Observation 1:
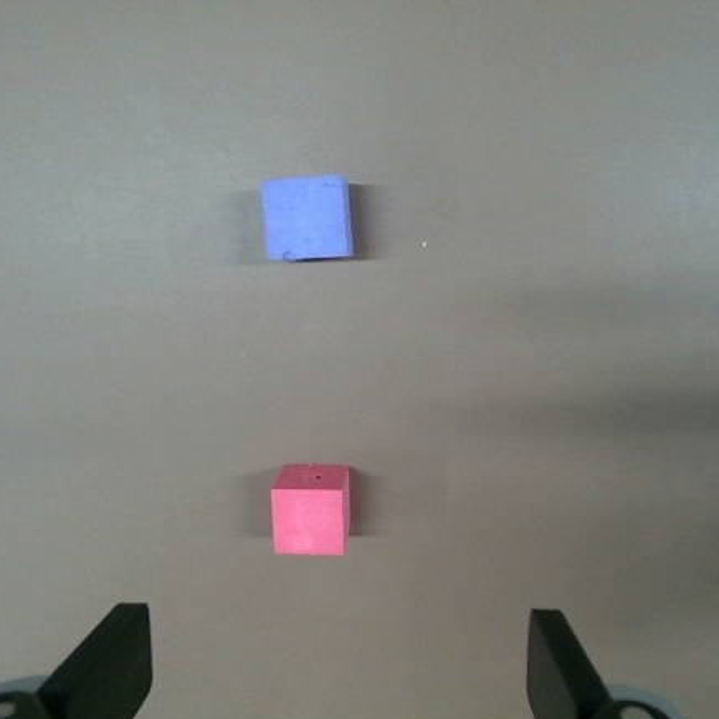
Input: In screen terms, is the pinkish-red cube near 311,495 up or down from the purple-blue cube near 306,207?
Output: down
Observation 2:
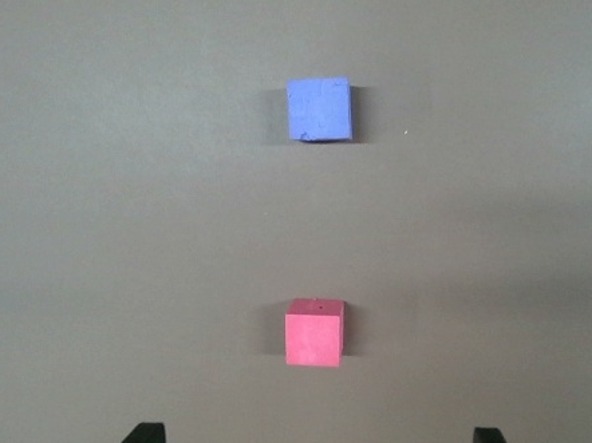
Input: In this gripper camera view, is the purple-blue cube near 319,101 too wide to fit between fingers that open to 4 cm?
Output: yep
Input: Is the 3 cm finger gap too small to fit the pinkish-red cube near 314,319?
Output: yep
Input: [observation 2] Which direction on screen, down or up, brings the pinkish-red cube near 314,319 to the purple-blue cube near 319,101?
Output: up
